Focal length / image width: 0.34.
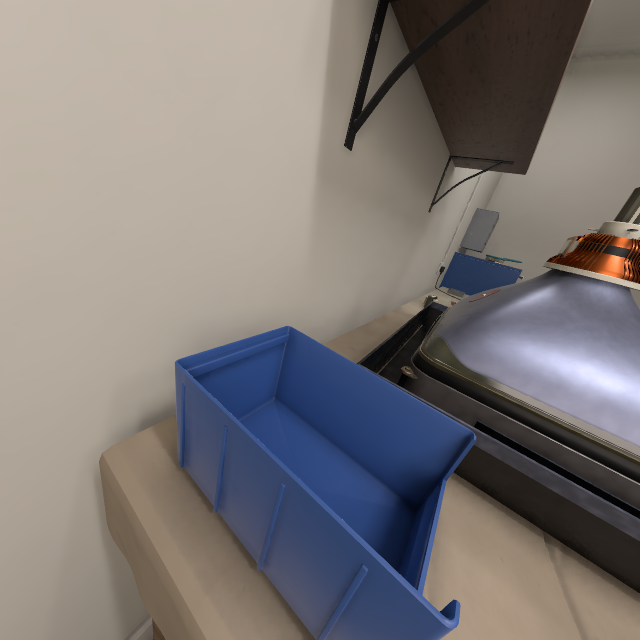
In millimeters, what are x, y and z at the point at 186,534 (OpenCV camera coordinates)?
(-113, 181, 205)

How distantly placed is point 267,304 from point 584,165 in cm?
309.7

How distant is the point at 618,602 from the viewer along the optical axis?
0.779 ft

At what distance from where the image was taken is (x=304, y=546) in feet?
0.499

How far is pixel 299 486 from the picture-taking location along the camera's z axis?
14.2 cm

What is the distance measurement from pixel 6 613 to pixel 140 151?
1.741 ft

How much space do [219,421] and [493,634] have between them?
0.279 metres

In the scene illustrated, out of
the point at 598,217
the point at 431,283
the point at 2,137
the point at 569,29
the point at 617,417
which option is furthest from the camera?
the point at 598,217

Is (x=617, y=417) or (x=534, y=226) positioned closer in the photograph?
(x=617, y=417)

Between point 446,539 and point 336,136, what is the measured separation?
1.781ft

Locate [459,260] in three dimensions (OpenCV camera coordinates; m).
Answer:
(1.107, -0.472, 1.929)

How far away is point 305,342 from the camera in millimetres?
314

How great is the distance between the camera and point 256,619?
0.567 feet

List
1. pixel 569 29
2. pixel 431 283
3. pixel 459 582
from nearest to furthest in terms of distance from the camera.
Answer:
pixel 459 582
pixel 569 29
pixel 431 283

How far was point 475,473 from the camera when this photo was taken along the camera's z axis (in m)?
0.306

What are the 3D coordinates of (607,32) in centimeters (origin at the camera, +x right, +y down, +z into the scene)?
(201.9, -201.9, 170.7)

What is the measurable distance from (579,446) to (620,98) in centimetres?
315.9

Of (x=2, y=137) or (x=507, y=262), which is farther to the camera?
(x=507, y=262)

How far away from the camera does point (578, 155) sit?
204.9 cm

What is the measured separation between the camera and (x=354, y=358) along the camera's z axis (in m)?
0.545

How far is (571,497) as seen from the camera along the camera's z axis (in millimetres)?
245

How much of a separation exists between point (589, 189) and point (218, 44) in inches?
122.45
